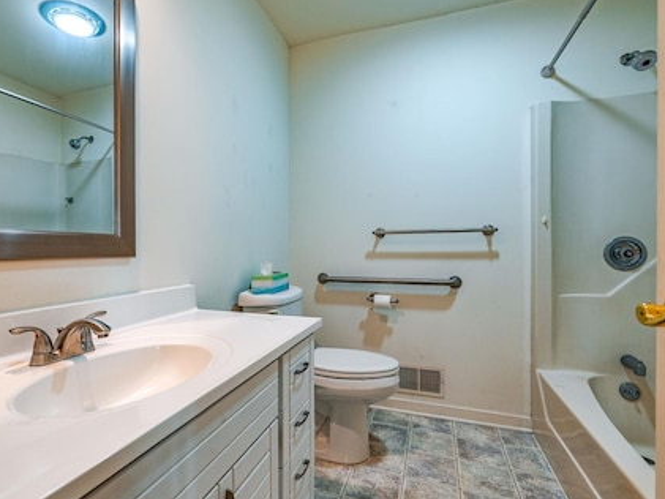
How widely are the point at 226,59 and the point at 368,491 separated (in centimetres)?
196

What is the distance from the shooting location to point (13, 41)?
0.74m

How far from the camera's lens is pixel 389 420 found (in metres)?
1.92

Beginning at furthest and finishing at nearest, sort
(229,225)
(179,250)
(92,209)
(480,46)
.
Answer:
1. (480,46)
2. (229,225)
3. (179,250)
4. (92,209)

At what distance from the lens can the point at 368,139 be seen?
2.12m

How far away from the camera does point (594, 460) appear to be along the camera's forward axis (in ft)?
4.11

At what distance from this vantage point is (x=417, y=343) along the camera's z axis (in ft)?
6.62

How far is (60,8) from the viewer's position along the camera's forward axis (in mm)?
849

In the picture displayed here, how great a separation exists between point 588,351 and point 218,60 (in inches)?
88.0

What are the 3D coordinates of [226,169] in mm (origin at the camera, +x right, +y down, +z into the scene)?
(-499, -364, 1524)

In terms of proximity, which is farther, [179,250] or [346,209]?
[346,209]

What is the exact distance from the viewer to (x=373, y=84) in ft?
6.92

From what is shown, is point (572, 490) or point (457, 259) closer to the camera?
point (572, 490)

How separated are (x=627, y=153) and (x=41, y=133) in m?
2.39

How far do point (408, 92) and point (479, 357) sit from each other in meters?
1.56

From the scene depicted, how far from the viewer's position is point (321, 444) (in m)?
1.65

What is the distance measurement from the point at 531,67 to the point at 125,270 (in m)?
2.16

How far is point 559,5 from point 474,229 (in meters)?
1.21

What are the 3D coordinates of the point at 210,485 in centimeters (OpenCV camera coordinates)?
(-23, 43, 59)

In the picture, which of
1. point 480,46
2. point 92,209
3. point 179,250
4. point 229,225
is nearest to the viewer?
point 92,209

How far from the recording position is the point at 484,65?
1970 millimetres

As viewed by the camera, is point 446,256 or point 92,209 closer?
point 92,209

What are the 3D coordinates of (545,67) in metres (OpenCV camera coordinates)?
(1.07, -0.93, 1.89)
